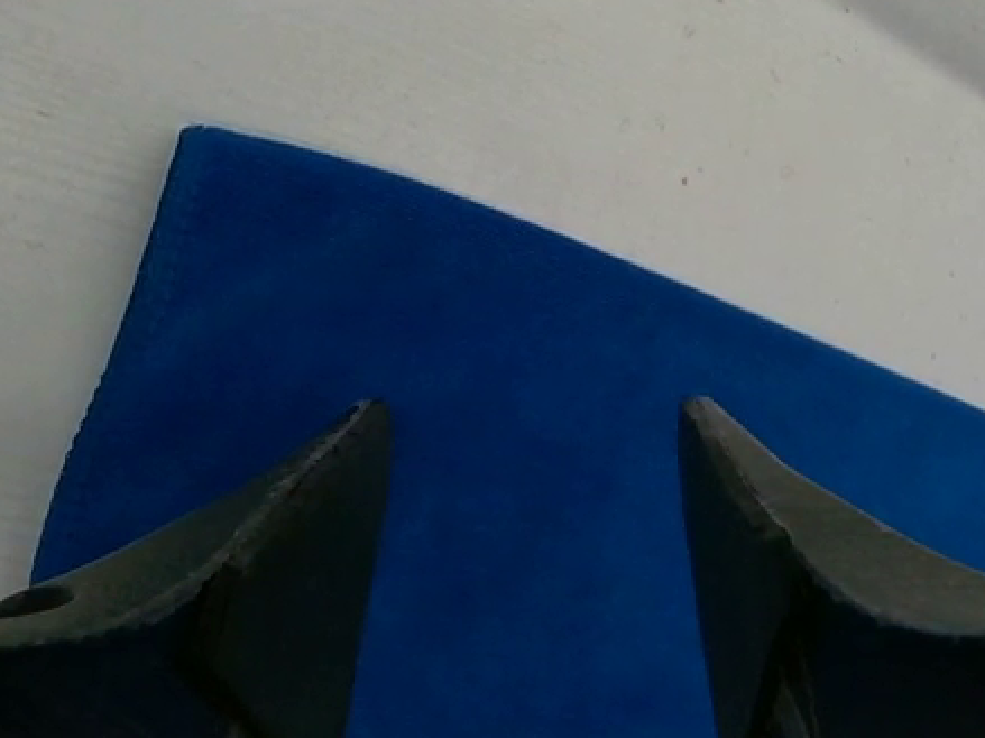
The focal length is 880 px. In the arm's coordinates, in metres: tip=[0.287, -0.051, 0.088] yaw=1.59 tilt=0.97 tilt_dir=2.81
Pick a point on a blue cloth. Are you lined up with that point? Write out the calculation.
Blue cloth: at (308, 281)
Where the gripper would land if lowered straight down: (407, 376)
Gap right in the image ≈ -0.025 m
Gap up in the image ≈ 0.023 m
Image right, in the arm's axes = (cos(yaw), sin(yaw)) = (cos(1.59), sin(1.59)) = (-0.019, 1.000)
Image up, in the arm's axes = (-sin(yaw), cos(yaw)) = (-1.000, -0.019)
Move = gap right × image right + gap up × image up = -0.025 × (-0.019, 1.000) + 0.023 × (-1.000, -0.019) = (-0.023, -0.025) m
Goal = tip + move = (0.287, -0.051) + (-0.023, -0.025) = (0.264, -0.076) m
Distance to move = √((-0.023)² + (-0.025)²) = 0.034 m
Lined up (within 0.02 m)? 0.034 ≥ 0.02, so no
